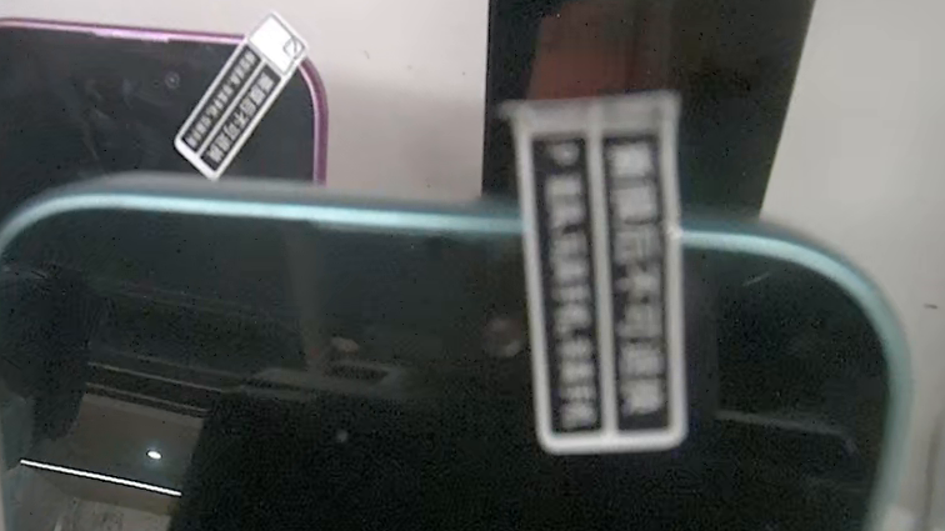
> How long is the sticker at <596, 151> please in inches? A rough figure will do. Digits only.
1
